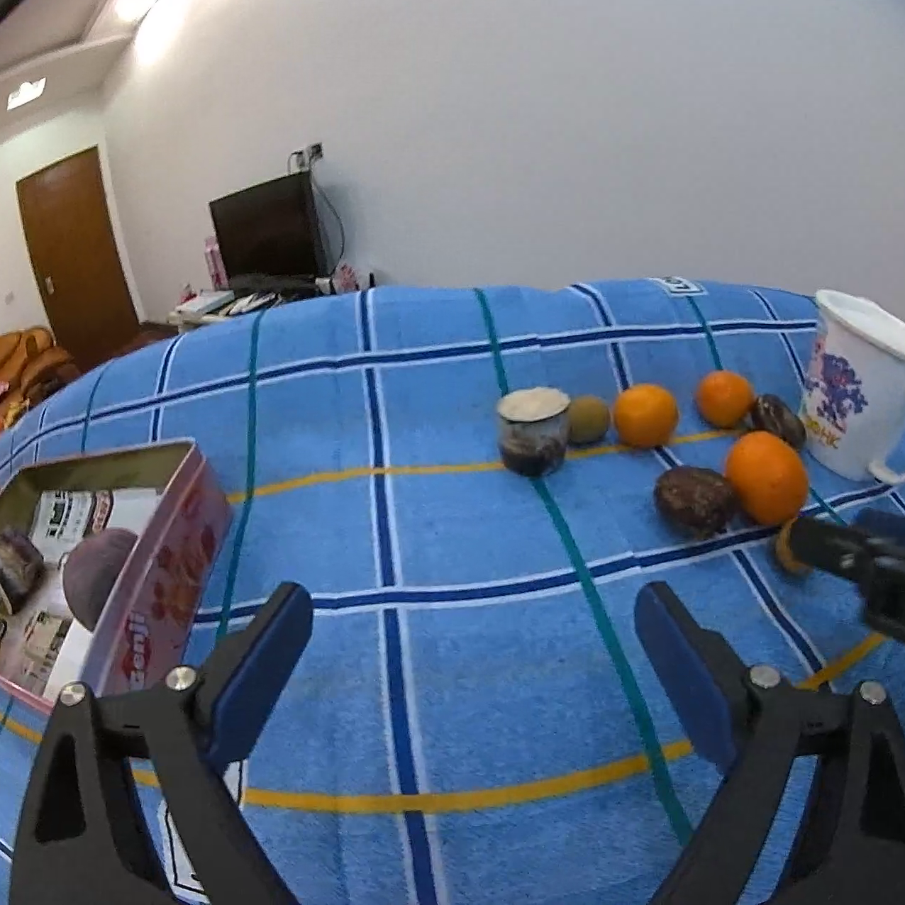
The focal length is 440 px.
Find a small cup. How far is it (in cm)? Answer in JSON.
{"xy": [533, 416], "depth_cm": 20.5}
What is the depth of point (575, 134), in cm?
88.6
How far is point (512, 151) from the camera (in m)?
1.003
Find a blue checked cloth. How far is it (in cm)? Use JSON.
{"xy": [474, 672], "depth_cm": 14.0}
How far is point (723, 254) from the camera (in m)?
0.886
